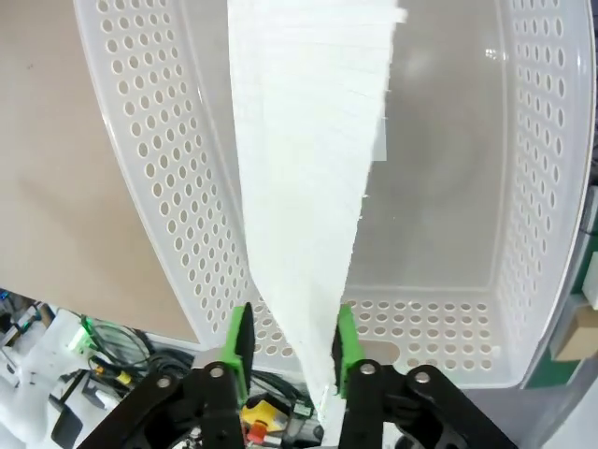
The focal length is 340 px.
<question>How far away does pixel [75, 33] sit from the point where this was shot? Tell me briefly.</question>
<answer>The depth of pixel [75, 33] is 0.199 m.</answer>
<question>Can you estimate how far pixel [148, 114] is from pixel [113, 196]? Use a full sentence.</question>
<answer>Measured point to point, pixel [113, 196] and pixel [148, 114] are 0.152 m apart.</answer>
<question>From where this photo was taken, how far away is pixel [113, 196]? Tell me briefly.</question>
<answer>The camera sees pixel [113, 196] at a depth of 0.282 m.</answer>
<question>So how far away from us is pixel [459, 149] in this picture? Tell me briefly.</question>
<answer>The depth of pixel [459, 149] is 0.176 m.</answer>
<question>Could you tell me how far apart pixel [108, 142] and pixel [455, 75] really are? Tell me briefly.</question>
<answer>distance from pixel [108, 142] to pixel [455, 75] is roughly 0.262 m</answer>
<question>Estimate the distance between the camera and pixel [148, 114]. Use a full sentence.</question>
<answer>The distance from the camera to pixel [148, 114] comes out to 0.164 m.</answer>
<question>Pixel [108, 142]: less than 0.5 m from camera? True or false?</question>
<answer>true</answer>
